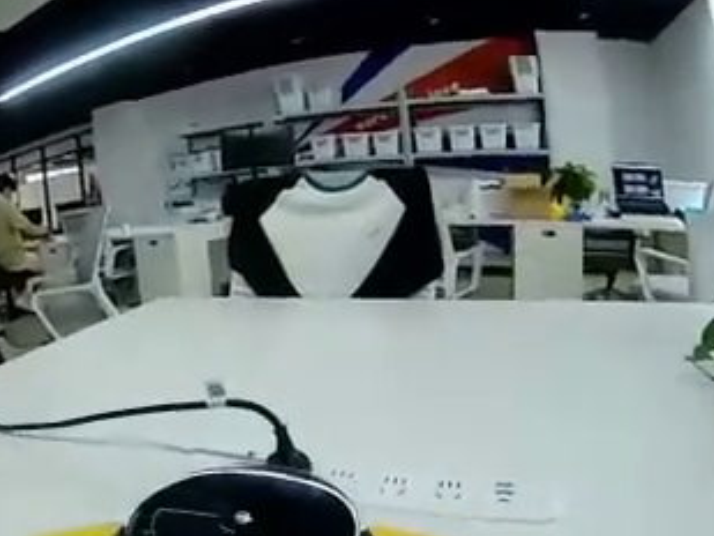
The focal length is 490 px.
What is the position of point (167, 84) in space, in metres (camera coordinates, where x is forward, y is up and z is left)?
(5.313, 2.300, 2.189)

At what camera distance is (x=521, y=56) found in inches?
175.41

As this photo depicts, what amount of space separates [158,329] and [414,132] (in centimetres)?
437.4

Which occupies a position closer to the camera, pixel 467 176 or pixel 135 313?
pixel 135 313

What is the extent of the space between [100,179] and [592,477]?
5.884 meters

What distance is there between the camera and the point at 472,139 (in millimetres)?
4612

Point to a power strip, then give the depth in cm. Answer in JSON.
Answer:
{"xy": [447, 490], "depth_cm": 32.5}

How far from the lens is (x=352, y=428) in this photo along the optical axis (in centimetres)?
42.8

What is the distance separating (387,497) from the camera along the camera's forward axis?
319 millimetres

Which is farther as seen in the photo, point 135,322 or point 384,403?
point 135,322

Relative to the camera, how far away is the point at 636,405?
432 millimetres

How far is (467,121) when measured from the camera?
4745 millimetres

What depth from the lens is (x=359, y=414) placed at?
0.455 meters

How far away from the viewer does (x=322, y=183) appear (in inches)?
43.17

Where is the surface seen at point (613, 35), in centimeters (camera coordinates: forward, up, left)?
(412.8, 238.8, -278.8)

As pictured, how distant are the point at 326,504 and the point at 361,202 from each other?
979 millimetres

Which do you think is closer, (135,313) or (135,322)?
(135,322)

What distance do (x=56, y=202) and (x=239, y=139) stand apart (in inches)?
113.59
